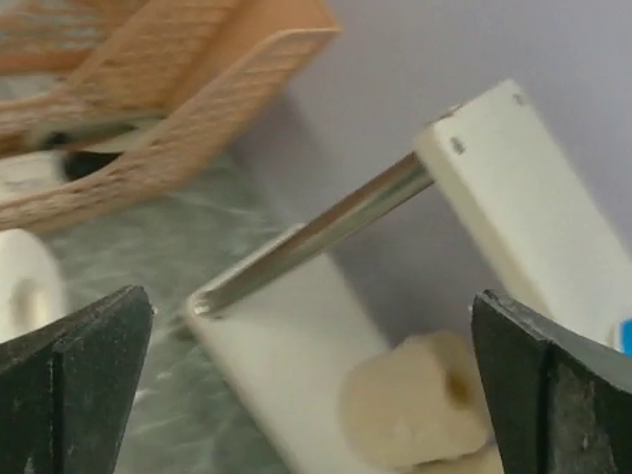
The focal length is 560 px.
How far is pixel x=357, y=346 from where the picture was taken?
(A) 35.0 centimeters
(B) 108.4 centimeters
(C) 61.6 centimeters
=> C
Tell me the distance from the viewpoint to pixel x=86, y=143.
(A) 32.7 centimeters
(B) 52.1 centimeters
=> B
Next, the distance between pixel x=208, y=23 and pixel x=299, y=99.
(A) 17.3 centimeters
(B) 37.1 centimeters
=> A
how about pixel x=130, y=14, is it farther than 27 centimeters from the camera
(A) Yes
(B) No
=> A
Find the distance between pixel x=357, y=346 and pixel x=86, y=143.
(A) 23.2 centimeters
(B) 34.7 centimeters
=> B
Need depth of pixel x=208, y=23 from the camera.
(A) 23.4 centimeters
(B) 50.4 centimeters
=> B
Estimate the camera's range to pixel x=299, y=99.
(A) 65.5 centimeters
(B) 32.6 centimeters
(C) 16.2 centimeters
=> A
